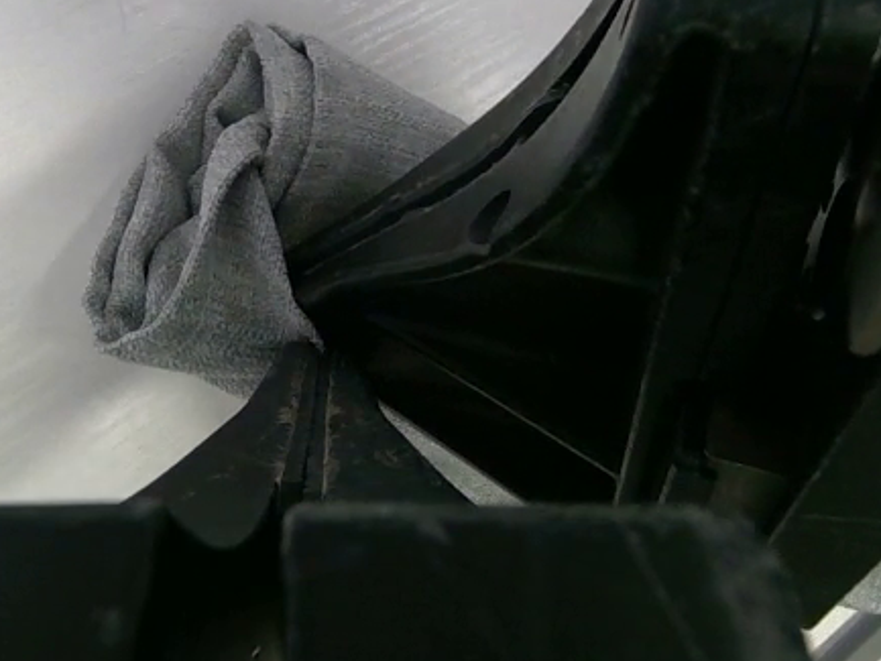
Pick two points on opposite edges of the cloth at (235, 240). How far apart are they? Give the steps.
Real span ≈ 7.2 cm
Edge pixels: (152, 365), (355, 63)
Span in the image = √((355 − 152)² + (365 − 63)²) = 364 px
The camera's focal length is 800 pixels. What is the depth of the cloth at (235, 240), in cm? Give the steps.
Depth = focal length × real span / span in the image = 800 × 7.2 / 364 = 15.8 cm
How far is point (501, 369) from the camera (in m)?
0.125
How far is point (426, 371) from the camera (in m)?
0.140
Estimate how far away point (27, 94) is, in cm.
15.3
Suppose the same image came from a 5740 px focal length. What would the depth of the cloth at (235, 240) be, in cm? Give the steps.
Depth = focal length × real span / span in the image = 5740 × 7.2 / 364 = 113.5 cm
